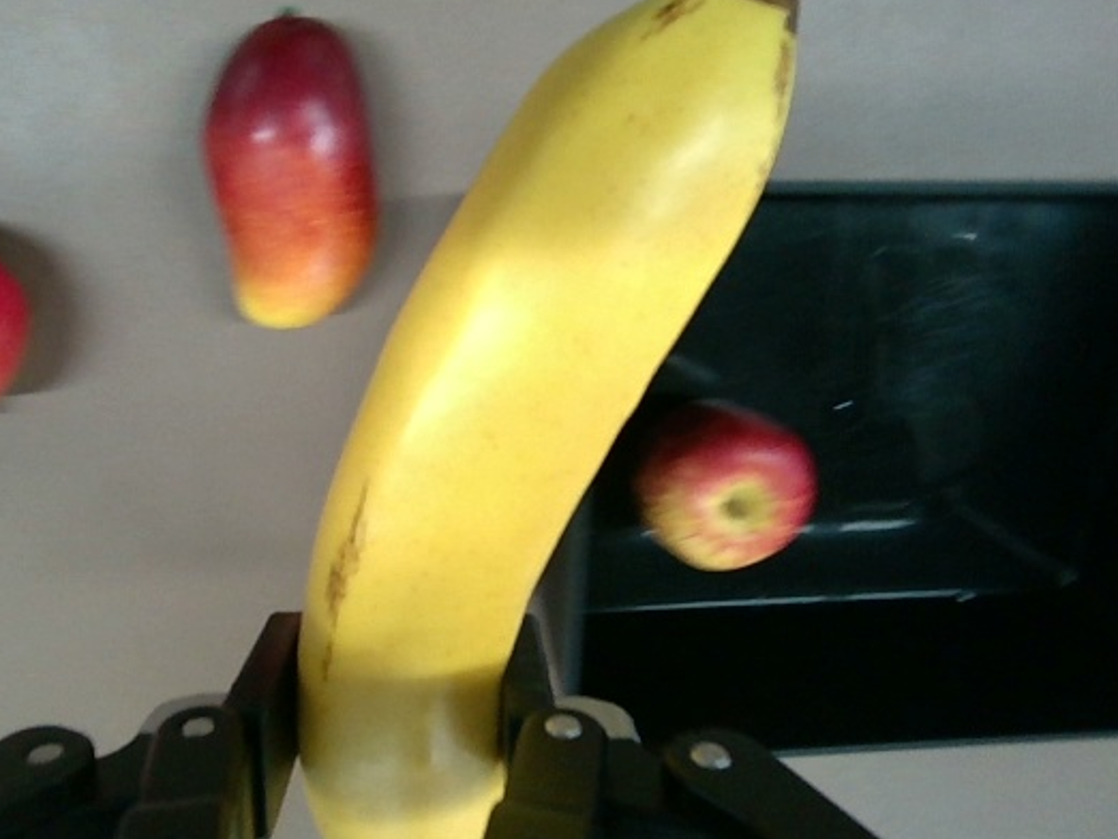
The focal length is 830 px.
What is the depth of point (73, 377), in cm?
38.3
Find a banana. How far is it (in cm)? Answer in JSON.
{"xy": [609, 204], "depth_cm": 10.8}
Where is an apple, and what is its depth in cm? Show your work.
Pixel: (724, 484)
Endpoints: (647, 447), (800, 530)
Span in the image = sqrt((800 - 647)**2 + (530 - 447)**2) = 174 px
Actual span ~ 7.5 cm
Depth = focal length * actual span / span in the image = 830 * 7.5 / 174 = 35.8 cm
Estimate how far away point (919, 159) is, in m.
0.383
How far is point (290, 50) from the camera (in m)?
0.303
